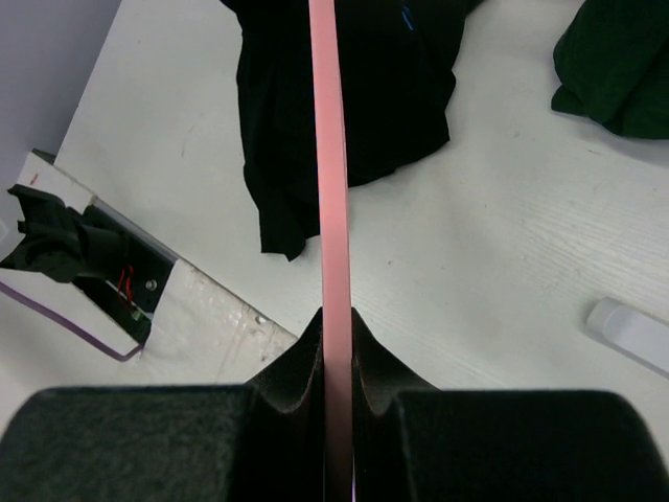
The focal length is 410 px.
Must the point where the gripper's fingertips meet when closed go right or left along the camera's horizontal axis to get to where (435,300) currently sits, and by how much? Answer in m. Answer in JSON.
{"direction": "right", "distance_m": 0.085}

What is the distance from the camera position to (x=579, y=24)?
0.948 ft

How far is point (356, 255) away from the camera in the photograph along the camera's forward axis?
0.413 meters

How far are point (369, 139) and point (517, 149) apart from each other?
0.133 metres

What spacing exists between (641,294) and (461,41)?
0.905 feet

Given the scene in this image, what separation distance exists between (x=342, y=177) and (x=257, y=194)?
29.5cm

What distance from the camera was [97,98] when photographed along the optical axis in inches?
24.86

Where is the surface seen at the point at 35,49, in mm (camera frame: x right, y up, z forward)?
(-466, 314, 615)

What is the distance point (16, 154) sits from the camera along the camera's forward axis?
65.4 cm

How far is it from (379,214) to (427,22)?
182mm

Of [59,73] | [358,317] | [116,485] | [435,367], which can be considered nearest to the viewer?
[116,485]

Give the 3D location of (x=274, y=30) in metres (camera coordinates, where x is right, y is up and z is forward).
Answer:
(-0.067, 0.221, 0.398)

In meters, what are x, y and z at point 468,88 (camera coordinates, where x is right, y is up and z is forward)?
(0.119, 0.159, 0.386)

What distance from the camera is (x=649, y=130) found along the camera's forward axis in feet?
0.947

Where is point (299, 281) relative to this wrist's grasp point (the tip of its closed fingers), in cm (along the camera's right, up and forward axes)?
(-4.4, -0.8, 28.6)

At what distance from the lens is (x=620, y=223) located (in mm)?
321

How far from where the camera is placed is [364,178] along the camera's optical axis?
0.406 m

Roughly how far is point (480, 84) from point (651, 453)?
40.7cm

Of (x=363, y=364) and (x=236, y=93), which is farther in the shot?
(x=236, y=93)

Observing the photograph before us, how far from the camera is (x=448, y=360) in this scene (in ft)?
1.189

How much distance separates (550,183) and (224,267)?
0.351 meters

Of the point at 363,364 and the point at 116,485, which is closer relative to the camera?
the point at 116,485

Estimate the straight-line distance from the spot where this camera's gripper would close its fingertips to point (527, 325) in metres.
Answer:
0.248

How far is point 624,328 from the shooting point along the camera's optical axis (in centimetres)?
29.4

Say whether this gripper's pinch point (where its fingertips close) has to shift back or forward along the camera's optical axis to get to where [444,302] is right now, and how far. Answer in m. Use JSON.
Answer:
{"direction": "forward", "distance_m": 0.221}

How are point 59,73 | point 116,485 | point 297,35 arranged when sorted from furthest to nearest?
point 59,73 → point 297,35 → point 116,485

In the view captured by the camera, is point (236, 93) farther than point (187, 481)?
Yes
